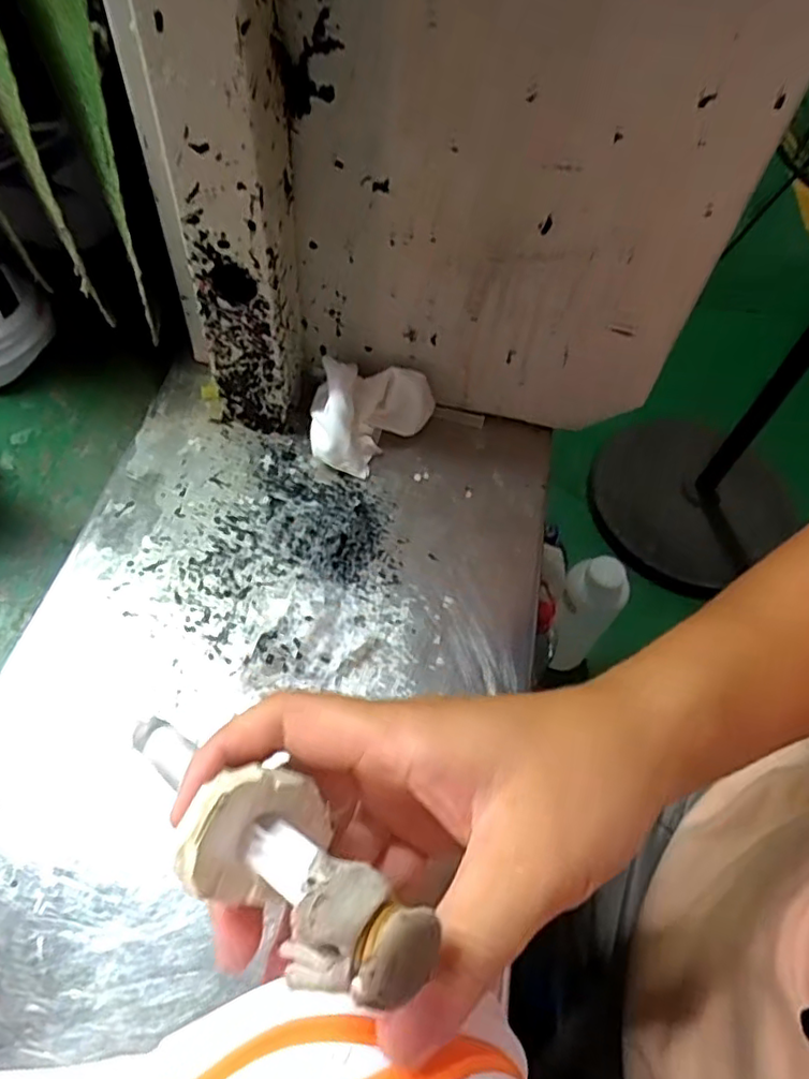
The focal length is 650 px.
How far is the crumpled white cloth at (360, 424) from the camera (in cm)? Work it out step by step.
Endpoints: (310, 411), (434, 411)
Actual size: about 6.9 cm
Size in the image = 434 - 310 = 124 px
Depth = focal length * actual size / size in the image = 650 * 6.9 / 124 = 36.2 cm
